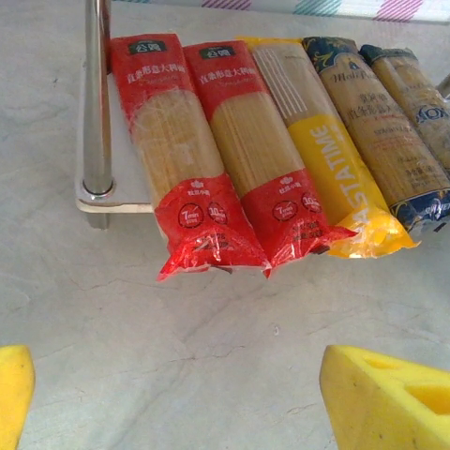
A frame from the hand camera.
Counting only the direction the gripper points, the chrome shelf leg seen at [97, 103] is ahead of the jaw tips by 6.9 in.
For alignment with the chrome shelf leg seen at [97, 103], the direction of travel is left.
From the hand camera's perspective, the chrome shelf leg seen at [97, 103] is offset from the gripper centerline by 1.6 in up.
